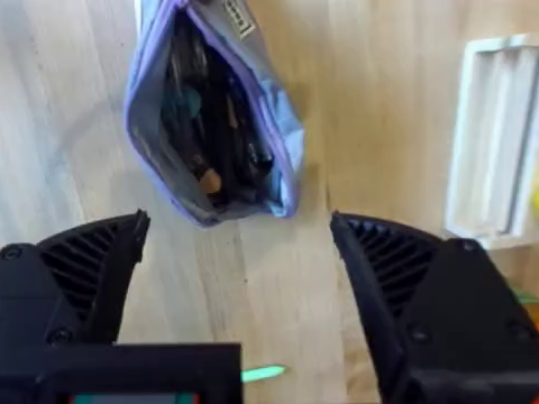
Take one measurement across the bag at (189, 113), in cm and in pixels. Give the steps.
Real size ≈ 11.2 cm
Edges: (125, 113), (294, 113)
Size in the image = 294 - 125 = 169 px
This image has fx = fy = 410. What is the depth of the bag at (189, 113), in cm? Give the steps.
Depth = focal length * real size / size in the image = 410 * 11.2 / 169 = 27.2 cm
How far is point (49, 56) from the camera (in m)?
0.33
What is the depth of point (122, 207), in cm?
37.6
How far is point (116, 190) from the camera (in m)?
0.37
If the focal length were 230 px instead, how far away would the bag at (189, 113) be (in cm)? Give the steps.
Depth = focal length * real size / size in the image = 230 * 11.2 / 169 = 15.2 cm
